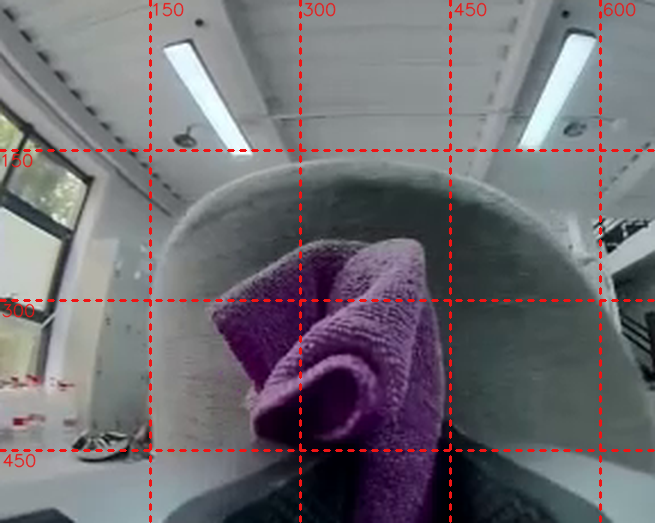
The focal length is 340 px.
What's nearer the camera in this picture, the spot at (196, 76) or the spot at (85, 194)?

the spot at (196, 76)

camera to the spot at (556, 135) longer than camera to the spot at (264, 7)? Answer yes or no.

yes

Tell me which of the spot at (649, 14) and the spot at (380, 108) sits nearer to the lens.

the spot at (649, 14)

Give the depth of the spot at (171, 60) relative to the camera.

~2.04 m

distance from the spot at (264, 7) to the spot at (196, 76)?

~0.64 m

